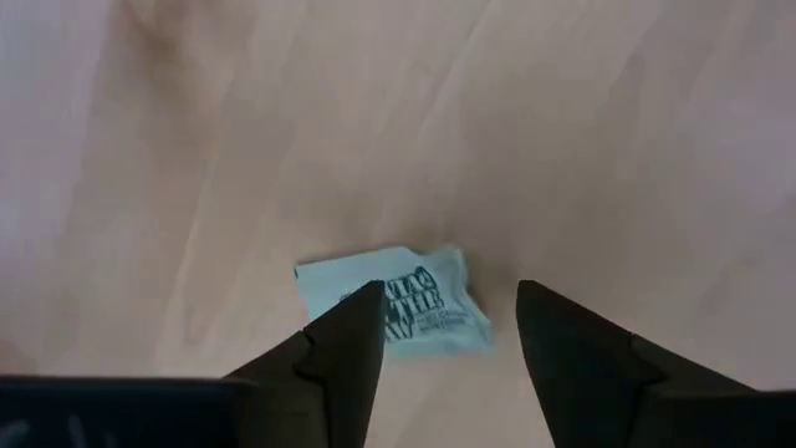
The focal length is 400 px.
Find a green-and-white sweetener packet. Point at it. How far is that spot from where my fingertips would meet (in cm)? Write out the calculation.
Where the fingertips would meet: pixel (439, 298), depth ≈ 11.0 cm
Green-and-white sweetener packet: pixel (417, 312), depth ≈ 12.2 cm
Forward = object depth - fingertip depth = 12.2 - 11.0 = 1.2 cm
Right of the fingertips ≈ -0.5 cm
Down from the fingertips ≈ 0.6 cm
Distance = √(forward² + right² + down²) = √(1.2² + (-0.5)² + 0.6²) = 1.4 cm
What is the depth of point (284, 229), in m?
0.128
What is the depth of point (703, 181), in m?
0.102
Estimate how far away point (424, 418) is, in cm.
13.3
